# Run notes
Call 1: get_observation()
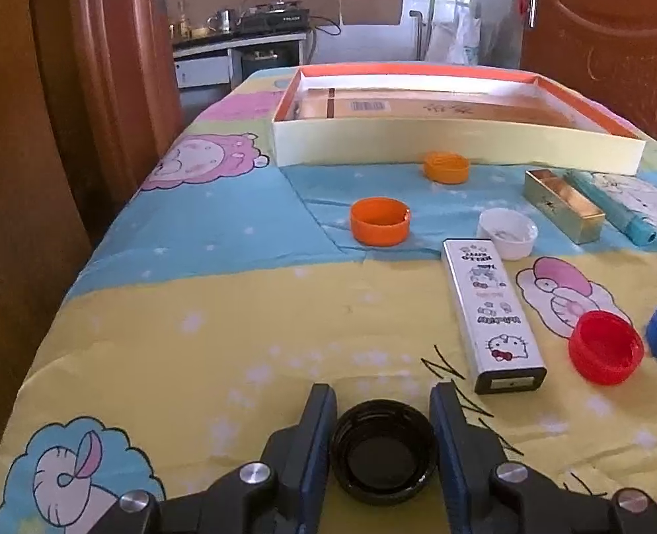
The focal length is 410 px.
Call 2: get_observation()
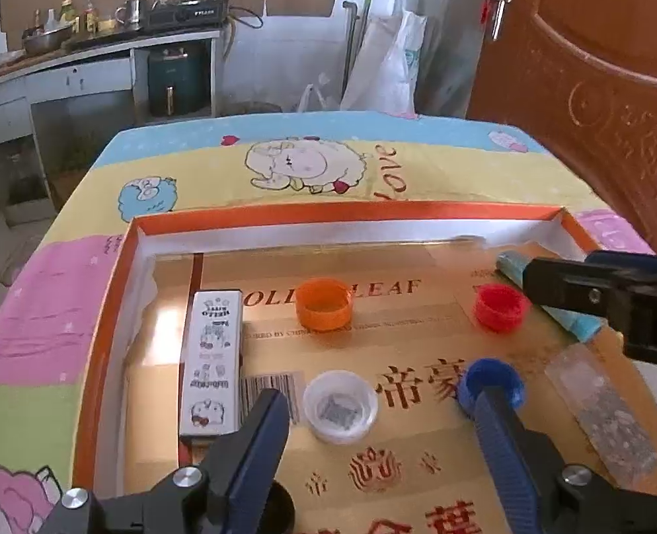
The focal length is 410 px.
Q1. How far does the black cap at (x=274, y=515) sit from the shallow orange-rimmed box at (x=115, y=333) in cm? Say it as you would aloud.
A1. eleven centimetres

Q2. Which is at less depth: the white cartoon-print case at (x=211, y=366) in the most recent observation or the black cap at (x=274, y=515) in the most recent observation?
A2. the black cap

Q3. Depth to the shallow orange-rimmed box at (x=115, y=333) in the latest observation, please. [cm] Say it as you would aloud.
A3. eighteen centimetres

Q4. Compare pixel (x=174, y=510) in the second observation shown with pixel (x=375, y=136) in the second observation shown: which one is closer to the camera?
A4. pixel (x=174, y=510) in the second observation shown

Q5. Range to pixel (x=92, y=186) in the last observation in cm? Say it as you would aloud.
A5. thirty-three centimetres

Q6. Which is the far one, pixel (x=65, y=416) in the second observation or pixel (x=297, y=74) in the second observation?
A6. pixel (x=297, y=74) in the second observation

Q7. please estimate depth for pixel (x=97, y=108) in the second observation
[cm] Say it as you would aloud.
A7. one hundred forty-eight centimetres

